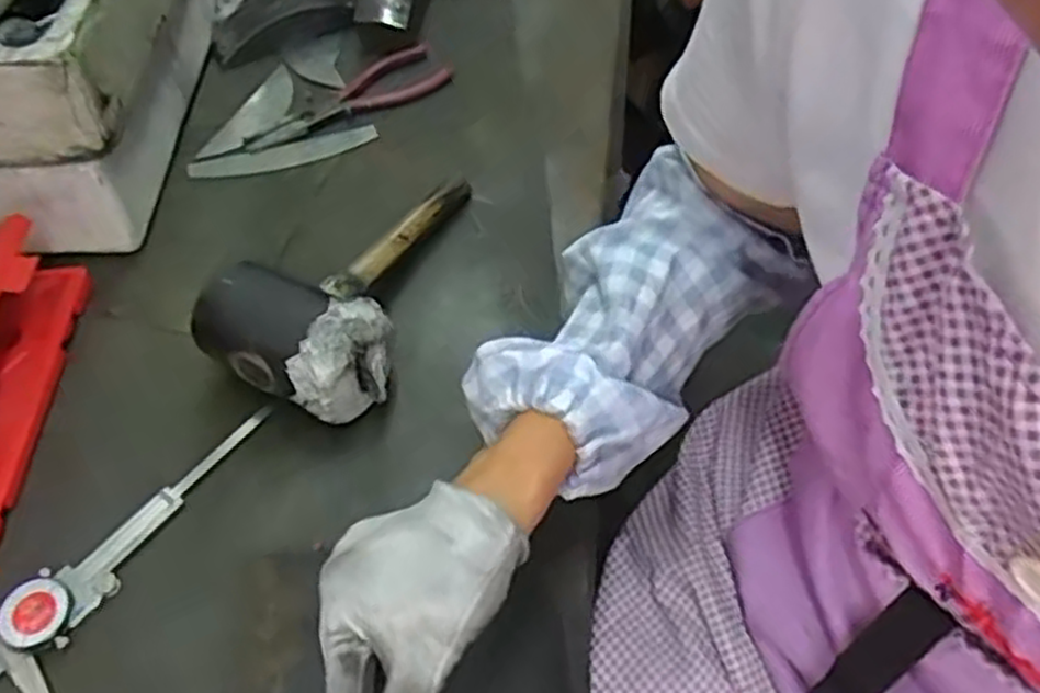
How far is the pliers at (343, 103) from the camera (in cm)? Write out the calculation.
Opposite edges: (250, 151), (448, 67)
Real size across the line of sight ≈ 18.9 cm
Apparent size = √((448 - 250)² + (151 - 67)²) = 215 px
Focal length ≈ 840 px
Distance = focal length × real size / apparent size = 840 × 18.9 / 215 = 73.8 cm
